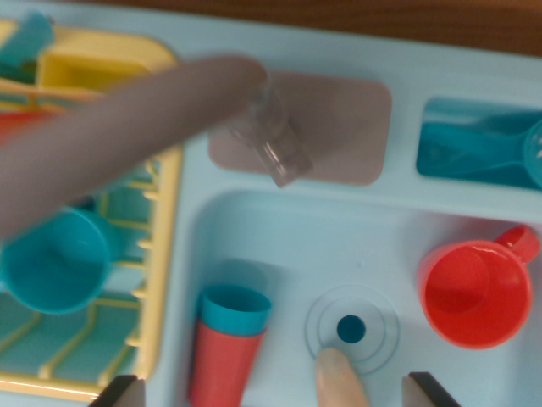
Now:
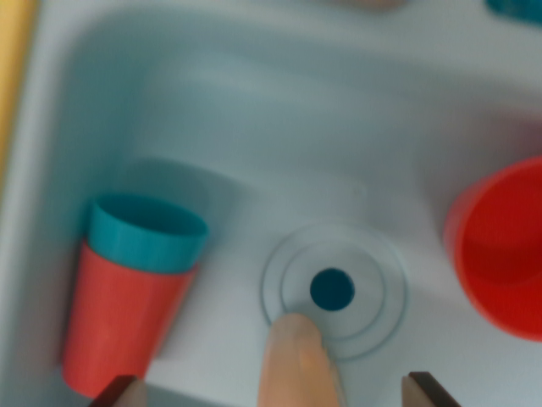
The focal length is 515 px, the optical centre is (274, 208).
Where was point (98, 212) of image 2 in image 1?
[207, 301]
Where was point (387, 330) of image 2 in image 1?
[390, 350]
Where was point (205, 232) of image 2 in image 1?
[270, 306]
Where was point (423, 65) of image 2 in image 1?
[384, 205]
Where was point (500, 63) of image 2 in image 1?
[424, 203]
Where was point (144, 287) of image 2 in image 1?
[239, 345]
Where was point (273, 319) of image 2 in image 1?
[316, 353]
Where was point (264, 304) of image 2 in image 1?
[308, 344]
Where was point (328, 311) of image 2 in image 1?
[350, 343]
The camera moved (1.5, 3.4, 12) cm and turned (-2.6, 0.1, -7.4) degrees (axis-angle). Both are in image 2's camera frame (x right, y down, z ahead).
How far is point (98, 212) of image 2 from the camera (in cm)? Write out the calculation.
Same point in image 1: (207, 301)
Lens distortion: small
With the camera's turn undone = (207, 301) rotated by (2.6, -0.1, 7.4) degrees = (197, 268)
Disparity in x = 197 - 98 = 99 px
Pixels from centre = 197 - 274 = -77 px
Depth = (focal length * move right - pixels from centre * move ahead) / disparity = (515 * 1.5 - (-77) * 12) / 99 = (772.5 - (-924)) / 99 = 1696.5 / 99 = 17.1 cm
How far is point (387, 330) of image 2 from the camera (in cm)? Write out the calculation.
Same point in image 1: (390, 350)
Lens distortion: small
With the camera's turn undone = (390, 350) rotated by (2.6, -0.1, 7.4) degrees = (370, 339)
Disparity in x = 370 - 387 = -17 px
Pixels from centre = 370 - 274 = 96 px
Depth = (focal length * move right - pixels from centre * move ahead) / disparity = (515 * 1.5 - 96 * 12) / (-17) = (772.5 - 1152) / (-17) = -379.5 / (-17) = 22.3 cm
